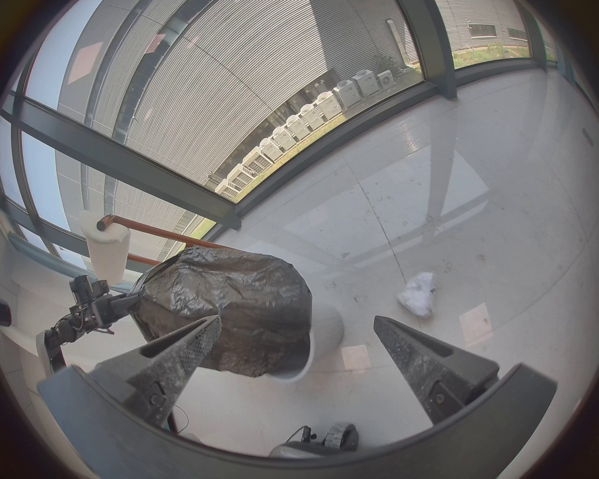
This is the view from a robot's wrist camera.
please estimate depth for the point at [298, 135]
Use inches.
About 29.9 in.
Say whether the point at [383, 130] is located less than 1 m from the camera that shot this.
Yes.
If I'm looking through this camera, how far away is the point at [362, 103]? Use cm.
About 61.4 cm.
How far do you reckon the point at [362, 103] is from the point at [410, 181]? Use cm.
About 49.4 cm.
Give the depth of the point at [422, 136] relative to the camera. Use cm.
About 47.8 cm.
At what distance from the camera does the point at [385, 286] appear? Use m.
About 0.463 m.
